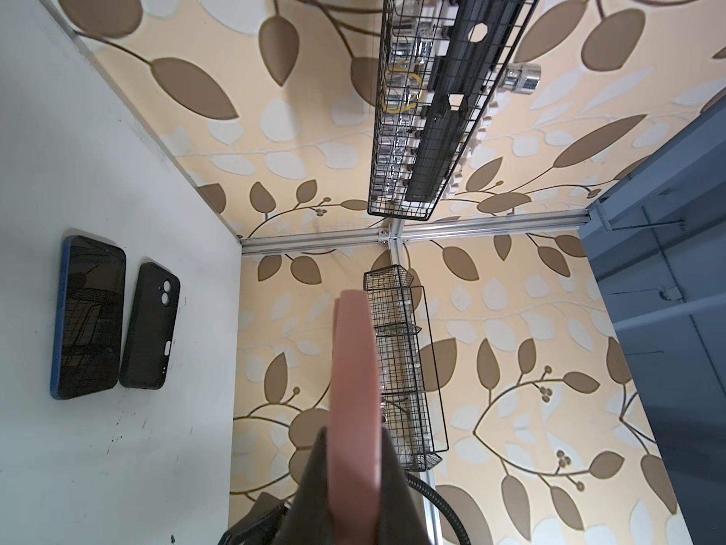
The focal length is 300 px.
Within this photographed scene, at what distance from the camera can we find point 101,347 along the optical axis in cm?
31.5

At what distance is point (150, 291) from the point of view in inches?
15.82

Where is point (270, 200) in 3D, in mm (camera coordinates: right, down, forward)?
(-210, -150, 677)

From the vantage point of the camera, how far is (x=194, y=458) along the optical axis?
0.48 m

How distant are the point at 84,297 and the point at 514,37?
0.45 m

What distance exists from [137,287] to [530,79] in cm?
48.4

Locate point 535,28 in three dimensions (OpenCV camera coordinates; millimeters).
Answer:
(223, -296, 400)

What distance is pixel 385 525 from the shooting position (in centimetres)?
6.0

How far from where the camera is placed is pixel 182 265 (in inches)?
19.43

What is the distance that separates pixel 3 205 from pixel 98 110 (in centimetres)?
16.6

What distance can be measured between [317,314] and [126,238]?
0.48 metres

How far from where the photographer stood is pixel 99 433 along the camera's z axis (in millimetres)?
310

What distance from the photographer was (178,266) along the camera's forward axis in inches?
18.84

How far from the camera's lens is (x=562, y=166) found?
2.216 ft

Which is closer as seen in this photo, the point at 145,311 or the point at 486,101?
the point at 486,101

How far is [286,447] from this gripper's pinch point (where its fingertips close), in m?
0.70

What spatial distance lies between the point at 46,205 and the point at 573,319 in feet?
3.26

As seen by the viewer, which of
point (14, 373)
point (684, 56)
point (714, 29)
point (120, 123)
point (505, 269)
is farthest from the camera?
point (505, 269)

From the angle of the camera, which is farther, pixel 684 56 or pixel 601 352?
pixel 601 352

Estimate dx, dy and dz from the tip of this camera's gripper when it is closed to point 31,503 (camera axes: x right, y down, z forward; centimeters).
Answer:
(-27.0, 12.7, 14.7)

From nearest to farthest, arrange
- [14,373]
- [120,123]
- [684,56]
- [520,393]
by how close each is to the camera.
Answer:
[14,373] → [120,123] → [684,56] → [520,393]

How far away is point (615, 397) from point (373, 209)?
29.12 inches

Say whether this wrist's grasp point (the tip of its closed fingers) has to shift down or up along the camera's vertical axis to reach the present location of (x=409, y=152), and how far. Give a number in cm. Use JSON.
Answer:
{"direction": "up", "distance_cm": 17.5}

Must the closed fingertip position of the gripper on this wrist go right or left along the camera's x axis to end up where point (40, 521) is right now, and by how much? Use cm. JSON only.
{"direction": "left", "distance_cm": 26.9}

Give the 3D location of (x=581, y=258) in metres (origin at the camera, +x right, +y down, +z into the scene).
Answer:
(0.599, -0.037, 0.853)

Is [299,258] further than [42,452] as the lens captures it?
Yes

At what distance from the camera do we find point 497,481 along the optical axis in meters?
0.67
